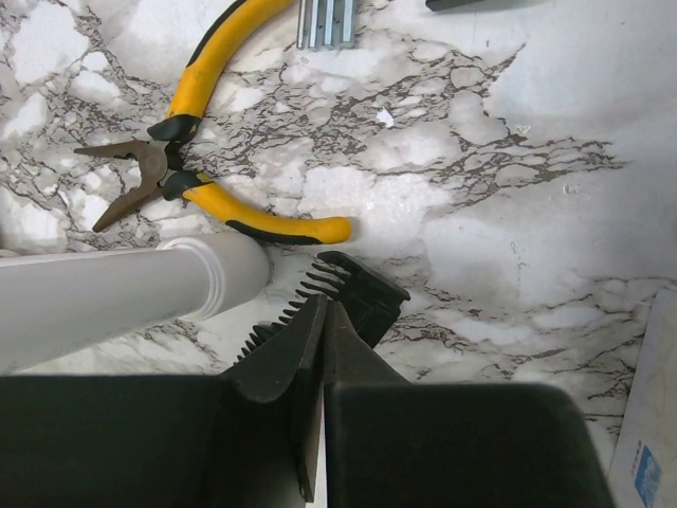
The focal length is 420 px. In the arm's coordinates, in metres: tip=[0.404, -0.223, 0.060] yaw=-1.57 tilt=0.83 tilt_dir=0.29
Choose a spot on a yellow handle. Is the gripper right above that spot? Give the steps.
Yellow handle: at (250, 221)
Where the gripper would land: (348, 296)
Offset right in the image ~ -0.045 m
Offset up in the image ~ 0.033 m
Image right, in the arm's axes = (cos(yaw), sin(yaw)) = (cos(-1.57), sin(-1.57)) = (0.001, -1.000)
Image up, in the arm's axes = (-sin(yaw), cos(yaw)) = (1.000, 0.001)
Move = offset right * image right + offset up * image up = -0.045 * (0.001, -1.000) + 0.033 * (1.000, 0.001) = (0.033, 0.045) m
Target = tip + move = (0.404, -0.223) + (0.033, 0.045) = (0.437, -0.178) m
Distance to move = sqrt(0.033**2 + 0.045**2) = 0.056 m
Lined up (within 0.02 m)? 0.056 >= 0.02, so no
